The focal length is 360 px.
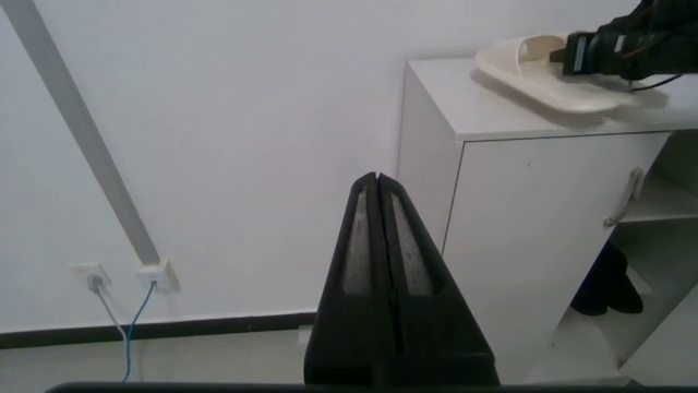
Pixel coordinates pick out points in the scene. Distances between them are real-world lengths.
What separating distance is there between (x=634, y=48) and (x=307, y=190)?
62.5 centimetres

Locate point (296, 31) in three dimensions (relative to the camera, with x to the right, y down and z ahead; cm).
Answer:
(-8.9, -30.2, 63.1)

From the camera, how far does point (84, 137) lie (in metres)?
0.70

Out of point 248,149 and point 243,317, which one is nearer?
point 248,149

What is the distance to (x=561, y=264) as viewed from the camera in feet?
1.97

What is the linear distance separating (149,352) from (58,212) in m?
0.53

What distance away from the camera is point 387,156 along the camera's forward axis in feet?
2.61

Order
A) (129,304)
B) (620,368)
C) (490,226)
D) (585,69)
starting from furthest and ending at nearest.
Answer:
(129,304) > (620,368) > (490,226) > (585,69)

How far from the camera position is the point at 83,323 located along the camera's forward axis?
42.30 inches

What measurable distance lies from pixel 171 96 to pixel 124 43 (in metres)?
0.11

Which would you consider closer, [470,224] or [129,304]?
[470,224]

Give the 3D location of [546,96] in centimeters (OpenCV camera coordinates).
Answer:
(25.0, -13.1, 44.0)

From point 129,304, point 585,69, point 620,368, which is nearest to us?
point 585,69

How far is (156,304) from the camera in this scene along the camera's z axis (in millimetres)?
1040

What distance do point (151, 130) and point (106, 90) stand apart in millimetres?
101

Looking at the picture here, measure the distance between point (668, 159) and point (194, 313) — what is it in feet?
4.17

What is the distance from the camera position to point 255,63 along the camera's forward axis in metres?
0.66

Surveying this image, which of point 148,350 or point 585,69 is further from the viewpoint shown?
point 148,350

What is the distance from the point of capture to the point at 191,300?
104.2cm

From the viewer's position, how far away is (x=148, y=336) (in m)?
1.12

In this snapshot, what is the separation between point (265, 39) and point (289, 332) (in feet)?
2.85

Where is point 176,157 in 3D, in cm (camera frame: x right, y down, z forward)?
(-36.3, -9.3, 75.9)

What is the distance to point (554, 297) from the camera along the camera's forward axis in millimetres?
663
